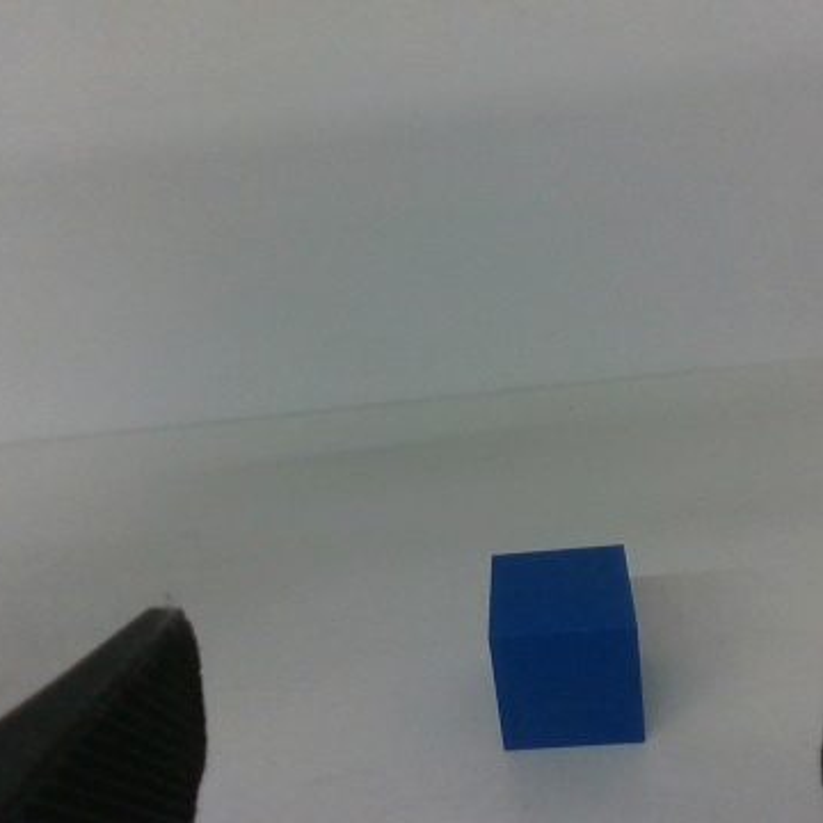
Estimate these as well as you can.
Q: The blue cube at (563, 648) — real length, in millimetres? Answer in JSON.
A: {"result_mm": 68}
